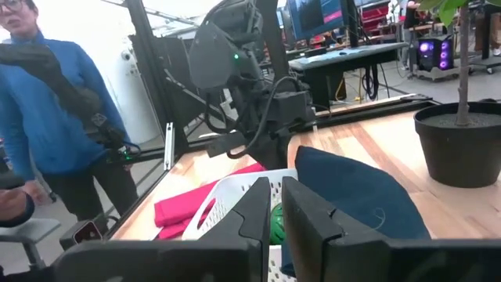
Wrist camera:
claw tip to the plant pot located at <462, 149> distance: 14.2 inches
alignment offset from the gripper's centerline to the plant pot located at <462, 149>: right 10.8 inches; down 2.9 inches
